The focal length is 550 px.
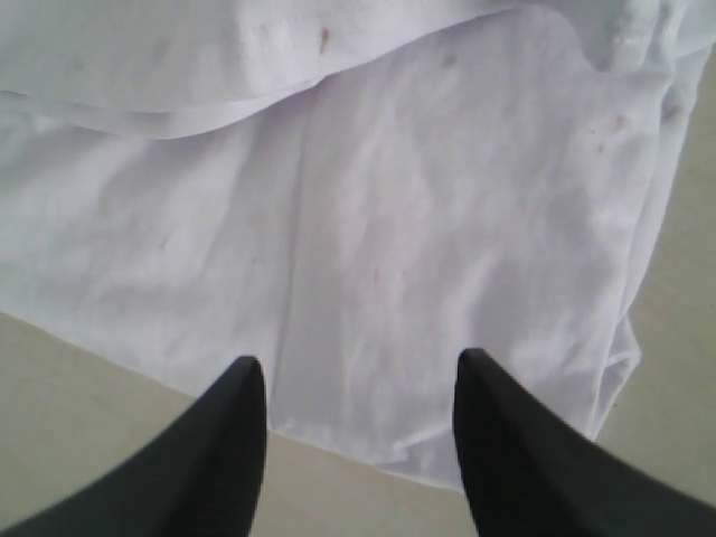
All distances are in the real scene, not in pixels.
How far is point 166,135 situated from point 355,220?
0.074 meters

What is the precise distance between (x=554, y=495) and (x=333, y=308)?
5.45 inches

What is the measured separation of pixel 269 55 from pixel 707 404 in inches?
6.97

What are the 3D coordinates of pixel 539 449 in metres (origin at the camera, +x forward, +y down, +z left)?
(0.079, 0.029, -0.026)

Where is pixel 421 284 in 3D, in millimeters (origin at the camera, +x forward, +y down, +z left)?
(195, 14, -23)

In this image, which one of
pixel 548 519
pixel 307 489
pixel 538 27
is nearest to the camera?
pixel 548 519

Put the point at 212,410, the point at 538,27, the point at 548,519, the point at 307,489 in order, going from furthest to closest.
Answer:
the point at 307,489, the point at 538,27, the point at 212,410, the point at 548,519

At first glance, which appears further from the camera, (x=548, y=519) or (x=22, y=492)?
(x=22, y=492)

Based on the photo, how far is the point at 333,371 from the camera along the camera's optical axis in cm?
20.2

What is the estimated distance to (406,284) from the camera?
197 millimetres

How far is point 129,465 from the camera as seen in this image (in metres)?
0.078

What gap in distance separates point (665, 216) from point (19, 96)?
0.256 metres

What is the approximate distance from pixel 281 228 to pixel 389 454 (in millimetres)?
92

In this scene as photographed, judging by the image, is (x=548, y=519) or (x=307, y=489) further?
(x=307, y=489)

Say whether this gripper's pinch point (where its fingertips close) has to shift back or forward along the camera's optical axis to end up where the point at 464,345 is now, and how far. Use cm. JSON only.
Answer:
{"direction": "forward", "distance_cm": 7.2}

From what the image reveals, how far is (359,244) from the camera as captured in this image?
199mm

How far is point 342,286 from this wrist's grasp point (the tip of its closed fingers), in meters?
0.083

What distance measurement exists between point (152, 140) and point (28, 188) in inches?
2.45

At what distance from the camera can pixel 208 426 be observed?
8.7 cm

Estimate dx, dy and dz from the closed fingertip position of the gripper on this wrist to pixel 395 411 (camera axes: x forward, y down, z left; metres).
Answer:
(0.080, 0.026, -0.013)

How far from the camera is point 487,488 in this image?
0.320 feet

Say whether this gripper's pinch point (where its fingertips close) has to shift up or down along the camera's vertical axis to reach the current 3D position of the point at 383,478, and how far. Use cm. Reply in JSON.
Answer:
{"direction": "down", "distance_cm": 5.5}

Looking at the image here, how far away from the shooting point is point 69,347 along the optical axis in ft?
0.819

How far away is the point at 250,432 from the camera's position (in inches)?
4.07

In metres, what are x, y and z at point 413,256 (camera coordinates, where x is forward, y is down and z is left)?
(0.196, 0.004, -0.020)

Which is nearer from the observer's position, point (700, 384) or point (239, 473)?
point (239, 473)

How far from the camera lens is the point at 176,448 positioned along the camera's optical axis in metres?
0.081
